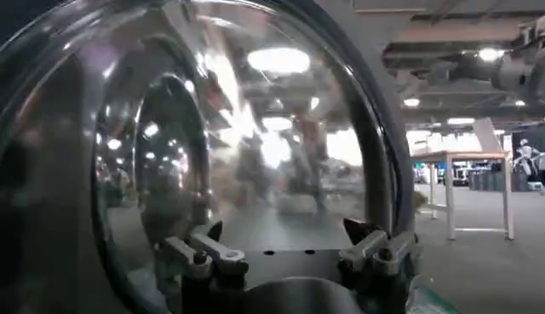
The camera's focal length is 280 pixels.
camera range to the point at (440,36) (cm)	626
